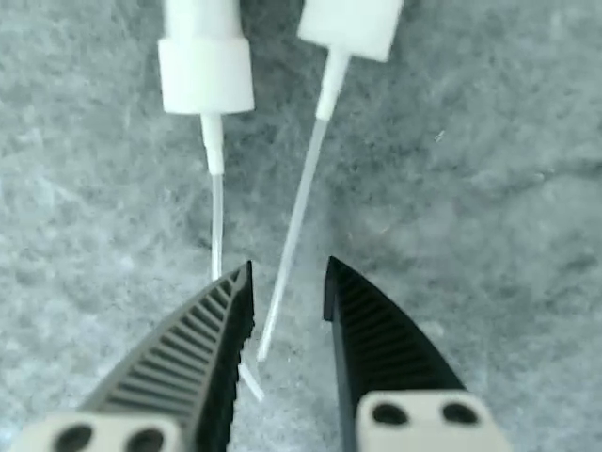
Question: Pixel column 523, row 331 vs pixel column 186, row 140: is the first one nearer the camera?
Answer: No.

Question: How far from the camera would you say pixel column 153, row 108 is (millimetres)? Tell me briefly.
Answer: I'd estimate 130 mm.

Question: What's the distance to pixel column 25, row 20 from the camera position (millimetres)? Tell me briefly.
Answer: Roughly 124 mm.

